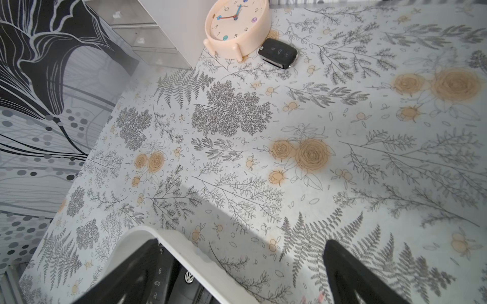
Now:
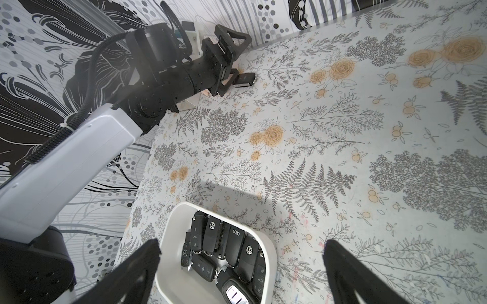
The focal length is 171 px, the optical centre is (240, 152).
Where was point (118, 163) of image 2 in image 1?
[57, 117]
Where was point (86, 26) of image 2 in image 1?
out of view
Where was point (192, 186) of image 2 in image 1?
[166, 187]
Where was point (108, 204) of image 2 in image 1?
[33, 174]
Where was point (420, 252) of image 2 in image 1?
out of view
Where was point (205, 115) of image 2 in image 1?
[205, 86]
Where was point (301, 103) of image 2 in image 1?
[371, 119]
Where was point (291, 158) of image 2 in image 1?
[337, 203]
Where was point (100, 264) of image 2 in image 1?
[11, 252]
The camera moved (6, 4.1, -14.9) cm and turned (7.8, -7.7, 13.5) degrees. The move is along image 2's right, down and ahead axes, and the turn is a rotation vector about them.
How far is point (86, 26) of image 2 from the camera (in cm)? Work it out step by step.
Same point in image 1: out of view, so can't triangulate
Estimated depth ≈ 51.9 cm
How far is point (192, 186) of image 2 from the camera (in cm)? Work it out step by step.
Same point in image 1: (166, 187)
Lens distortion: small
Corrected for the turn = (166, 187) rotated by (-7.8, 7.7, -13.5) degrees = (202, 224)
Disparity in y = 224 - 186 = 38 px
Pixels from centre = 224 - 152 = 72 px
Depth = (focal length * move down - pixels from centre * move ahead) / disparity = (171 * 4.1 - 72 * (-14.9)) / 38 = (701.1 - (-1072.8)) / 38 = 1773.9 / 38 = 46.7 cm
